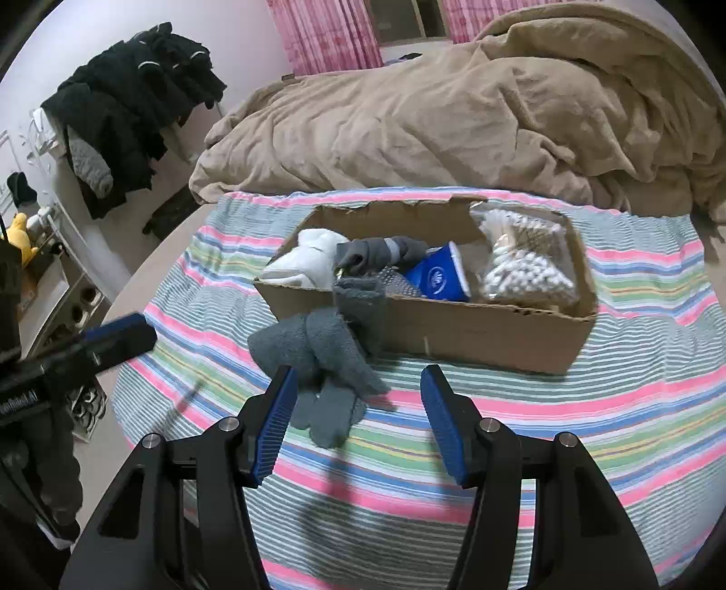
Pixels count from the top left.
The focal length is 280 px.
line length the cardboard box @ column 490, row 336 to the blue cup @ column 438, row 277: 2.4 inches.
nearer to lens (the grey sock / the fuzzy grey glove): The fuzzy grey glove.
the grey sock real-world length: 3.2 inches.
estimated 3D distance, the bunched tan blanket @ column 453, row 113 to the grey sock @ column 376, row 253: 9.8 inches.
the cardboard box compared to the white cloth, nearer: The cardboard box.
